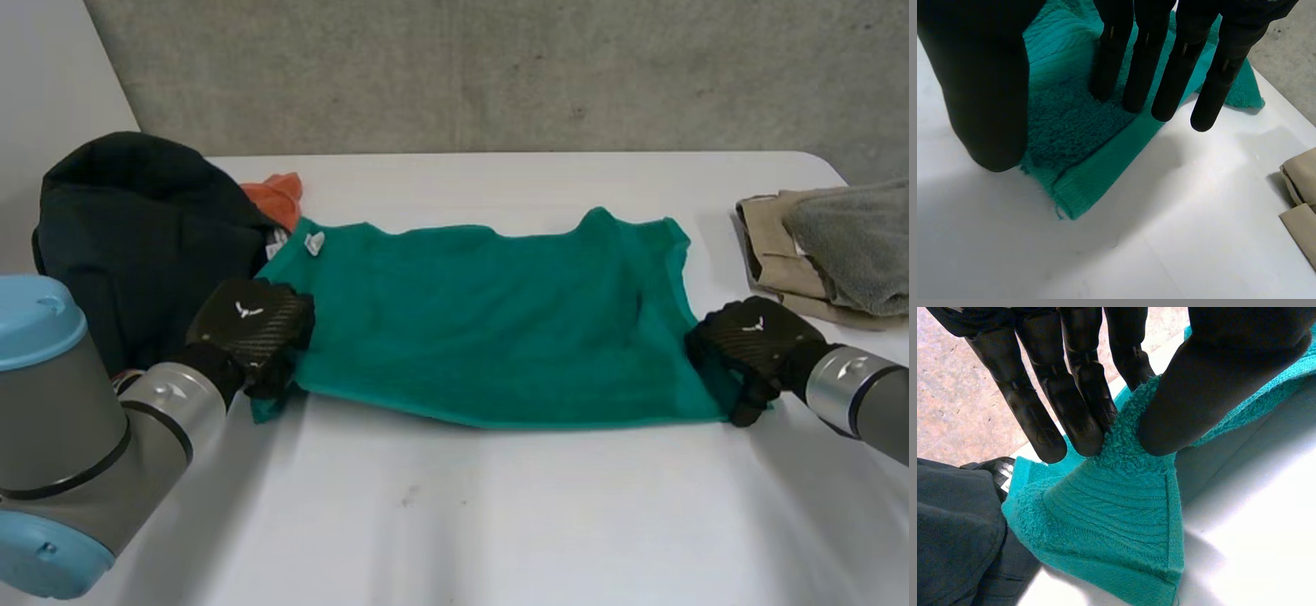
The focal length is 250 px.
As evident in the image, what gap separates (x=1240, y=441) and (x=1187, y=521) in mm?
88

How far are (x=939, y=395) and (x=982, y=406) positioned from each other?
0.084 m

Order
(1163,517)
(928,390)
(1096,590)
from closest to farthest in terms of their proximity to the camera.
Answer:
(1163,517) → (1096,590) → (928,390)

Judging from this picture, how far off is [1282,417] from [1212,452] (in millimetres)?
65

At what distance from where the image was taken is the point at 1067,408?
0.383 feet

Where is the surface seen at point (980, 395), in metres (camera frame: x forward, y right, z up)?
(0.570, -0.321, 0.148)

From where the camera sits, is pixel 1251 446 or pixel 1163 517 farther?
pixel 1251 446

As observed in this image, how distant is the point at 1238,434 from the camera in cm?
21.1

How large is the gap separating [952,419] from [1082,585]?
1.787ft

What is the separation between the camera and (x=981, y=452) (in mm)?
598

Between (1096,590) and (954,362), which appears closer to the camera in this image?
(1096,590)

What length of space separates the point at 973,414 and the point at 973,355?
0.132 meters

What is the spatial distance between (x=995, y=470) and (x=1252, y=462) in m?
0.306

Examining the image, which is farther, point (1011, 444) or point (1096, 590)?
point (1011, 444)

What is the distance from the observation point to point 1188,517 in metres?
0.174

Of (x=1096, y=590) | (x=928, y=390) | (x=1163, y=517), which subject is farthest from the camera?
(x=928, y=390)

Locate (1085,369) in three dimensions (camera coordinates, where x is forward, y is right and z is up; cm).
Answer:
(13.0, -1.7, 4.7)

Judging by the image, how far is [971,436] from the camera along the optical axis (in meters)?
0.578

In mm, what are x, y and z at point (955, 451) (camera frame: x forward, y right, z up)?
(569, -379, 16)

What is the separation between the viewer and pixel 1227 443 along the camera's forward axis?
0.688ft

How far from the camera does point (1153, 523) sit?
0.128 meters

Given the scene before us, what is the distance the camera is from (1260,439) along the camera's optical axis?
0.198 metres

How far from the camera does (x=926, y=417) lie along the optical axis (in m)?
0.526
